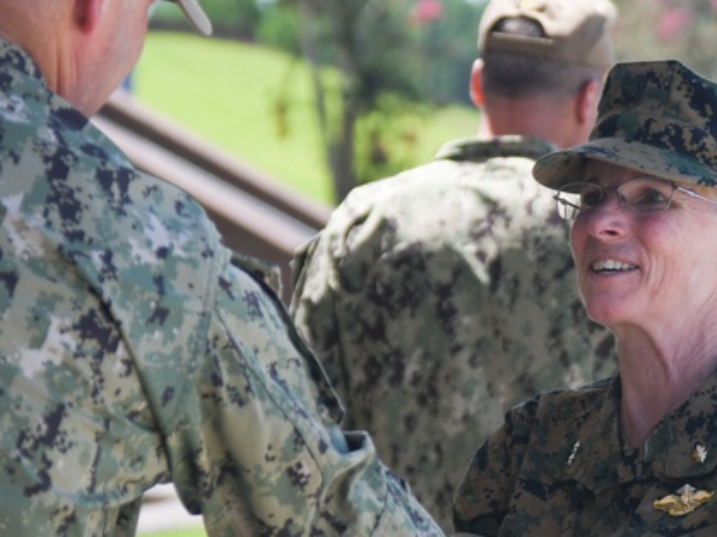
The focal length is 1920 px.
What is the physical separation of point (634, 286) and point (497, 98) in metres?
1.40

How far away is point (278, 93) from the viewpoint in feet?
130

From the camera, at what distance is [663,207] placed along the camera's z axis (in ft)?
8.71

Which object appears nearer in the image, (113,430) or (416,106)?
(113,430)

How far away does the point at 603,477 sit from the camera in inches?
104

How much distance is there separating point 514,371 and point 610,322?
1.13m

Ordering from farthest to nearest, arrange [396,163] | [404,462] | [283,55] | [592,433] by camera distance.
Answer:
[283,55] → [396,163] → [404,462] → [592,433]

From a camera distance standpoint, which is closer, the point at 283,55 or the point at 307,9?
the point at 307,9

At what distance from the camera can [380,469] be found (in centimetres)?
231

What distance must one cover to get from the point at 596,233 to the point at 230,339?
2.40ft

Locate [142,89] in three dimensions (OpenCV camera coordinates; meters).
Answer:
(-6.25, -5.20, 56.95)

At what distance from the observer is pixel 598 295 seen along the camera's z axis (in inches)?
106

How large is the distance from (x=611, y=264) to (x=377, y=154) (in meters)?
29.4

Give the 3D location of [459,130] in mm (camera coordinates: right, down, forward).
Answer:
(2852, -3884, 54313)

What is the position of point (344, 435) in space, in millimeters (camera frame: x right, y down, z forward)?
(-16, 198, 2282)

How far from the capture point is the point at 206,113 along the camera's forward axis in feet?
177

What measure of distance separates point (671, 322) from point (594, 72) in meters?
1.41

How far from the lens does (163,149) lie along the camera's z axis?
23612 mm

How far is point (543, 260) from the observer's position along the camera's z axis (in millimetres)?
3829

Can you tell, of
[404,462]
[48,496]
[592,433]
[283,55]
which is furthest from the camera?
[283,55]

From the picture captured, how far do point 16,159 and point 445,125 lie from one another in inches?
2114

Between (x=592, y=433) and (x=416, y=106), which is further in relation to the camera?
(x=416, y=106)

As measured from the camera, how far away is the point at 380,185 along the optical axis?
4.06m
